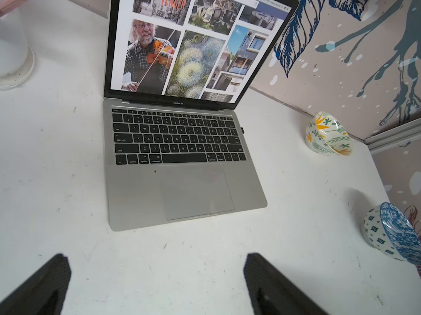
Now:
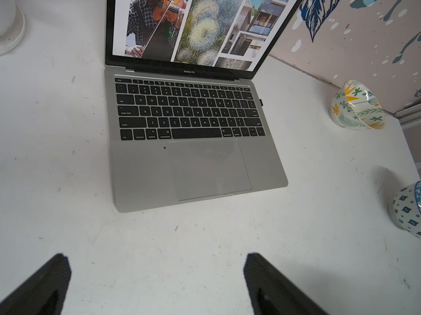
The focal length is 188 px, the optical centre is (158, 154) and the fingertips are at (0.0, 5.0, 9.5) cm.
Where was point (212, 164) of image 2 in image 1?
[198, 186]
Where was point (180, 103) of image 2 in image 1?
[169, 131]
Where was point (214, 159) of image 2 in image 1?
[200, 181]
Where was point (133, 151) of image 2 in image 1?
[127, 174]
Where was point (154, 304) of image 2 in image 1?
out of view
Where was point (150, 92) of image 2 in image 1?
[143, 121]
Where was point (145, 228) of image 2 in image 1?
[136, 246]
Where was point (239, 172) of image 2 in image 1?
[223, 194]
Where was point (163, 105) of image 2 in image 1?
[154, 133]
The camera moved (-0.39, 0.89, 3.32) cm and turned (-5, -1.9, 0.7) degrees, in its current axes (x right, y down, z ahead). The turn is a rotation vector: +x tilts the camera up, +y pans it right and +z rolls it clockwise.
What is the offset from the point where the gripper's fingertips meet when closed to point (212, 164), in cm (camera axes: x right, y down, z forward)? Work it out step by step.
Same point in image 1: (198, 186)
Lens distortion: small
Corrected for the turn = (198, 186) rotated by (5, 1.9, -0.7) degrees = (204, 169)
Shift in x = 204 - 212 = -8 px, too small to triangulate
Estimated depth ≈ 30.6 cm
Right of the camera = (x - centre x) × depth / focal length = (212 - 158) × 30.6 / 188 = 8.8 cm
Down from the camera = (y - centre y) × depth / focal length = (164 - 154) × 30.6 / 188 = 1.6 cm
From the fingertips = (right, down, depth) - fingertips = (8.8, 1.6, 30.6) - (0.0, 5.0, 9.5) = (8.8, -3.4, 21.1) cm
Between the fingers? no
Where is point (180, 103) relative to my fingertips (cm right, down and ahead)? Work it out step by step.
Same point in image 1: (169, 131)
Lens distortion: small, but non-square pixels can throw off triangulation
Estimated depth ≈ 32.4 cm
Right of the camera ≈ 3.8 cm
Down from the camera ≈ -8.3 cm
From the fingertips = (right, down, depth) - fingertips = (3.8, -8.3, 32.4) - (0.0, 5.0, 9.5) = (3.8, -13.3, 22.9) cm
Between the fingers? no
